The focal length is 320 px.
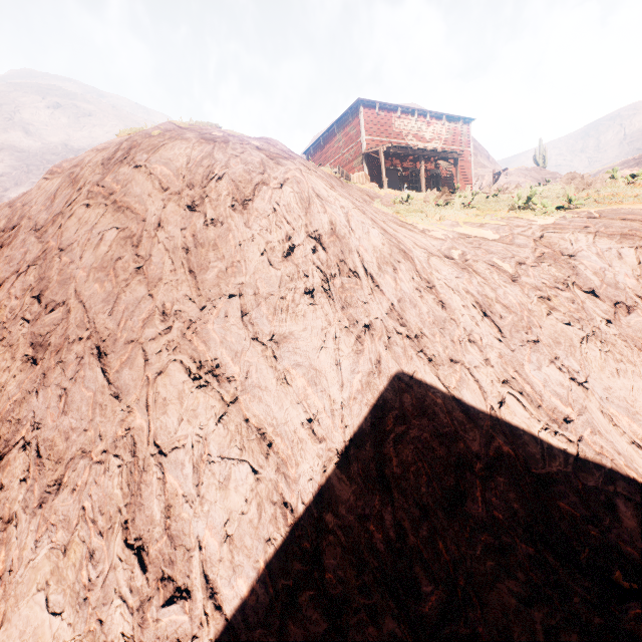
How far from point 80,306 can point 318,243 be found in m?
3.51

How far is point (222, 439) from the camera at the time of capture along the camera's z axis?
3.64 meters

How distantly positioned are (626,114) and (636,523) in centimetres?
11256

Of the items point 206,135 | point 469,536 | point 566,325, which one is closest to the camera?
point 469,536

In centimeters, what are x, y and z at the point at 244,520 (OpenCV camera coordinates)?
(-79, 204, 329)

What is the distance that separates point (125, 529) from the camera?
318cm

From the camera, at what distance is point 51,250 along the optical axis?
5.32 m

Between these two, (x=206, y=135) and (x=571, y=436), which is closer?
(x=571, y=436)

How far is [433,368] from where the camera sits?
427 cm

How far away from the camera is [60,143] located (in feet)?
243

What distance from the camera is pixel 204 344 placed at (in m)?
4.13

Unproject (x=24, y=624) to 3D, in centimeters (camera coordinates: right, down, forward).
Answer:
(-259, 265, 281)

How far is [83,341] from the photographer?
4.25 m

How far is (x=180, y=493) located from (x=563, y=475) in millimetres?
4389

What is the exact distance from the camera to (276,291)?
4.48 meters

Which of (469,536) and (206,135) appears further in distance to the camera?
(206,135)

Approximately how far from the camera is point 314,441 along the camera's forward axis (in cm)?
379

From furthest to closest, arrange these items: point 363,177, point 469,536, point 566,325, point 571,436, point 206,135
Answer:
point 363,177 → point 206,135 → point 566,325 → point 571,436 → point 469,536

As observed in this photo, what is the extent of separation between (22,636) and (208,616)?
157cm

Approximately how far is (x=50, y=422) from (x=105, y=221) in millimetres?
3278

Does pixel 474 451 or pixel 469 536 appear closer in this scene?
pixel 469 536

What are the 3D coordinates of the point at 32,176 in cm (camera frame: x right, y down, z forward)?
(-5997, -3014, 6675)

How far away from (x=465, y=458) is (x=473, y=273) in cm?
306
